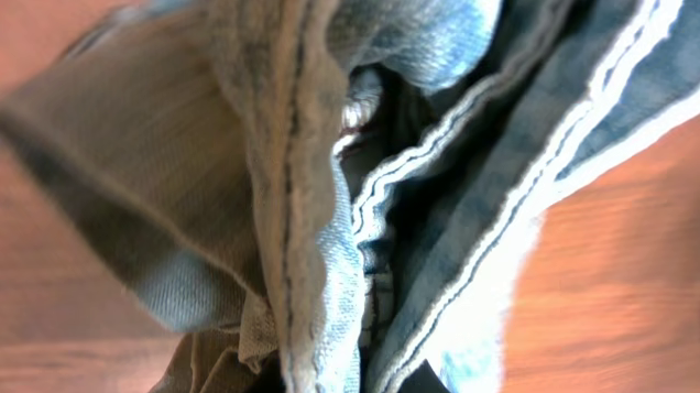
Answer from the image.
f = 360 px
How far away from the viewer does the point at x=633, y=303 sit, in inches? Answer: 14.8
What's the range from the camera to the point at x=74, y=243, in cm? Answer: 20.7
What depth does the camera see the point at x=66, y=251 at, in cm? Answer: 20.7
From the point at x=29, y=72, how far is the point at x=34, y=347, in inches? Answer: 6.2
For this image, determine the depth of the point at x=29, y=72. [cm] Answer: 18.7
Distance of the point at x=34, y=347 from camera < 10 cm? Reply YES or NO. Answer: NO.
